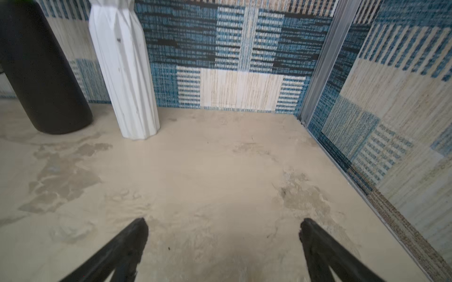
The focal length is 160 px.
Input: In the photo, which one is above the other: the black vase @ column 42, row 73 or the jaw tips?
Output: The black vase @ column 42, row 73.
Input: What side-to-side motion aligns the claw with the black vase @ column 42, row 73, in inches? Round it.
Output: 13 inches to the left.
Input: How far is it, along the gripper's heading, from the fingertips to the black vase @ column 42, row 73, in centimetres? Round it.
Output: About 24 centimetres.
